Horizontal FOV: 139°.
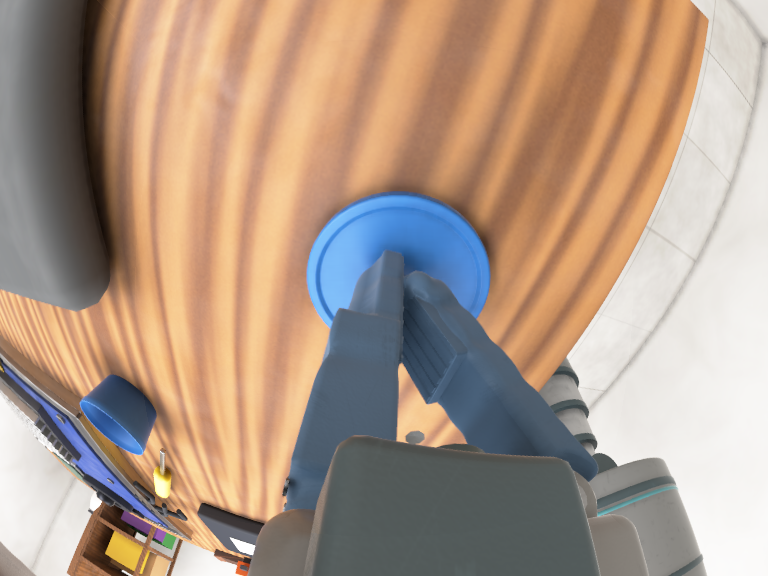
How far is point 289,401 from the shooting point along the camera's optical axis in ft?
0.744

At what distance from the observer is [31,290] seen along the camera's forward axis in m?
0.124

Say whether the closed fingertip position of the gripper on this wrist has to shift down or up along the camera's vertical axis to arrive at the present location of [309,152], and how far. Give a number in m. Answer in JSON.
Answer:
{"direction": "up", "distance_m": 0.061}

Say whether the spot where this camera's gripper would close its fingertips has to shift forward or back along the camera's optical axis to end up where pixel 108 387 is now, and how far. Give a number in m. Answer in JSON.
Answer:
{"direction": "forward", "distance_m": 0.073}

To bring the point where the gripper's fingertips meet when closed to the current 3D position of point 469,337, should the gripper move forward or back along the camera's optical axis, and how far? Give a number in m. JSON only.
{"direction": "back", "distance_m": 0.047}

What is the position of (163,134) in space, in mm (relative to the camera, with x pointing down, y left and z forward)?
(-83, 119, 128)

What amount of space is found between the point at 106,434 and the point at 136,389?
0.091 meters

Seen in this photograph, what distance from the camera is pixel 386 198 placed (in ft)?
0.445

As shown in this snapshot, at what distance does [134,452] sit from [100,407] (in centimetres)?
8.3

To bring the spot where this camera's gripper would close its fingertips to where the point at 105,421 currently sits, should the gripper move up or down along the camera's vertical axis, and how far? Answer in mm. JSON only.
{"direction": "down", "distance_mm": 157}

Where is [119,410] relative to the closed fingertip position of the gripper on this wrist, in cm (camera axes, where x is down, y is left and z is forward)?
(12.0, 26.1, 6.4)

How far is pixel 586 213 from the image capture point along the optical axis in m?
0.139

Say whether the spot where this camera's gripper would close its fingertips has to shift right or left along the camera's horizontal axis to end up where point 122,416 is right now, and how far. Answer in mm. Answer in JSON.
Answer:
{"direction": "left", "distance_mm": 258}

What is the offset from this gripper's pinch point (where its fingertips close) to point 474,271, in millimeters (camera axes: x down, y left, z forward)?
(-6, -39, 3)

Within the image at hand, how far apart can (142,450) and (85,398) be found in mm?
80

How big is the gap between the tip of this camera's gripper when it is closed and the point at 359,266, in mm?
20

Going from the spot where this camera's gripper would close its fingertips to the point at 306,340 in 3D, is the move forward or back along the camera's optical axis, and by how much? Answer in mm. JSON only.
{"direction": "forward", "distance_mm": 42}

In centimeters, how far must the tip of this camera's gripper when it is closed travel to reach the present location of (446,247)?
3.0

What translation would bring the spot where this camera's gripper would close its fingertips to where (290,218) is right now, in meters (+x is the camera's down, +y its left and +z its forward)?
(-0.033, 0.053, 0.001)

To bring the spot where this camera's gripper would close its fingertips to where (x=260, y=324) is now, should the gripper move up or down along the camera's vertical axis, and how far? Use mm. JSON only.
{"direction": "down", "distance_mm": 25}
